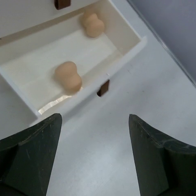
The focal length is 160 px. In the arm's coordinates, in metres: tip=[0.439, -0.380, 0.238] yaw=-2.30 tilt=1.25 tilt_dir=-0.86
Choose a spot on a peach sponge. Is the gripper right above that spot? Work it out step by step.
Peach sponge: at (68, 76)
Spot straight below the gripper: (61, 139)
Offset right in the image ≈ -0.012 m, after correcting for the viewing angle (in raw pixels, the point is right of the landing spot)
Offset up in the image ≈ 0.090 m
Image right, in the arm's axes = (cos(yaw), sin(yaw)) = (cos(-2.30), sin(-2.30)) = (-0.666, -0.746)
Image up, in the arm's axes = (-sin(yaw), cos(yaw)) = (0.746, -0.666)
Move = offset right × image right + offset up × image up = -0.012 × (-0.666, -0.746) + 0.090 × (0.746, -0.666) = (0.075, -0.051) m
New position = tip + move = (0.439, -0.380) + (0.075, -0.051) = (0.514, -0.431) m
Distance to move = √(0.075² + (-0.051)²) = 0.091 m
Lined up (within 0.02 m)? 0.091 ≥ 0.02, so no
